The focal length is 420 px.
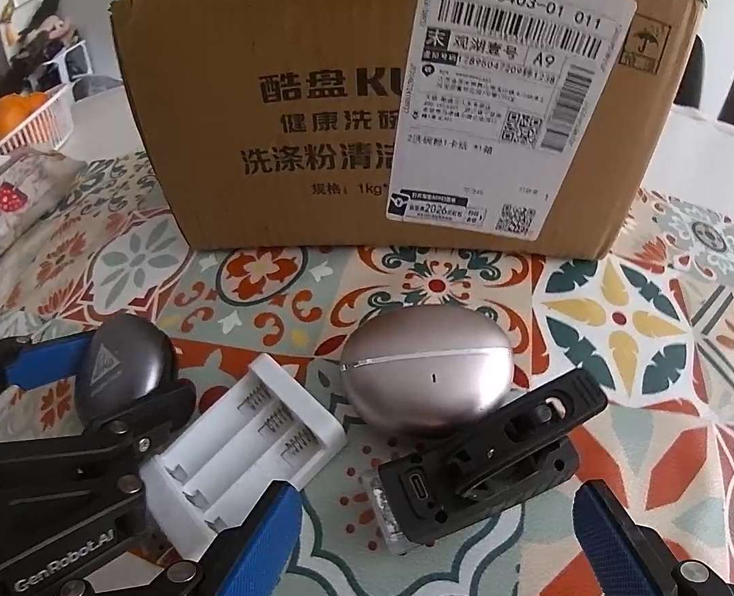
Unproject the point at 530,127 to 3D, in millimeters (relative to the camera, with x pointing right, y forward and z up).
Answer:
(63, 153, 72)

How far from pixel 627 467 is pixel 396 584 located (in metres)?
0.100

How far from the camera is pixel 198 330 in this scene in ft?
0.644

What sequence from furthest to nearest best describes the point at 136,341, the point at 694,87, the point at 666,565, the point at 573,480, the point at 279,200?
the point at 694,87 > the point at 279,200 > the point at 136,341 > the point at 573,480 > the point at 666,565

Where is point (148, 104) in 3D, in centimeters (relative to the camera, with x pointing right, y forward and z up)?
(-10.3, 16.1, 9.3)

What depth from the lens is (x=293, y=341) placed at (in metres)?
0.187

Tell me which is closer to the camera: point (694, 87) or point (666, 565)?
point (666, 565)

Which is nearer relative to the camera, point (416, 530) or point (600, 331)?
point (416, 530)

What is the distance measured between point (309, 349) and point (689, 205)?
11.59 inches

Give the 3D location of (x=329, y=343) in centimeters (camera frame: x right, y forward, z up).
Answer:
(-1.6, 18.3, -2.0)

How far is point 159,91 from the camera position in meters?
0.156

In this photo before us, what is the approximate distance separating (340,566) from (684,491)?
0.140m

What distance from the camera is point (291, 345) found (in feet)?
0.608

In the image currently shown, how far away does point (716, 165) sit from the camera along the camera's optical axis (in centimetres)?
30.6

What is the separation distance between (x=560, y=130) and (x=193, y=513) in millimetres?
200

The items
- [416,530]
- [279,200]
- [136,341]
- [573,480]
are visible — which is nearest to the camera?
[416,530]

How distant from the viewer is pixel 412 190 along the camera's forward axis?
7.37 inches

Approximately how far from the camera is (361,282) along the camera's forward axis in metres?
0.207

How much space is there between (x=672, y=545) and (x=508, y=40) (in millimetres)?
200

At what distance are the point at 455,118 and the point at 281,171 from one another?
0.261 feet

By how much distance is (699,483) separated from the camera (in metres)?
0.121

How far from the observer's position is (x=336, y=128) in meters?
0.167

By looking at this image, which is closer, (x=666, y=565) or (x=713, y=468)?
(x=666, y=565)
